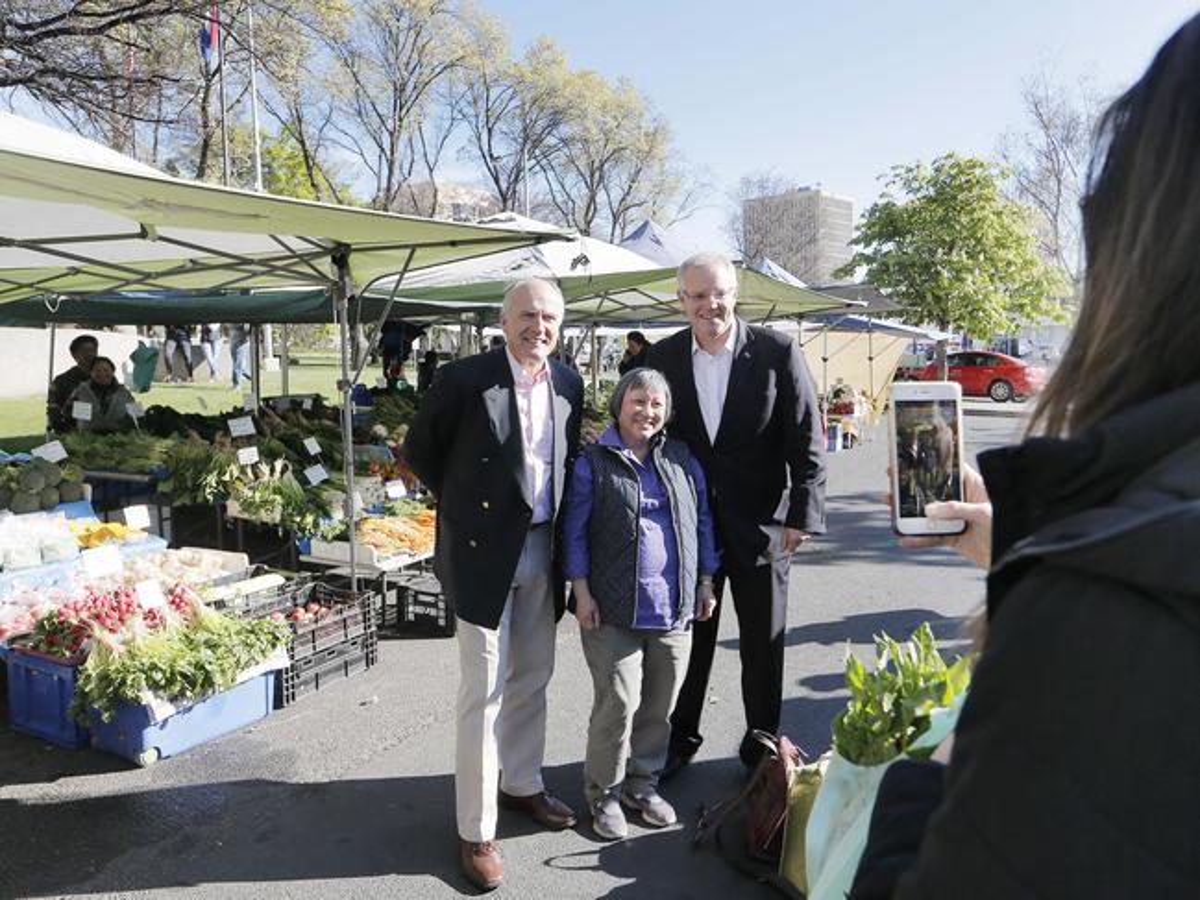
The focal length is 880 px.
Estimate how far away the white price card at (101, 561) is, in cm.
485.2
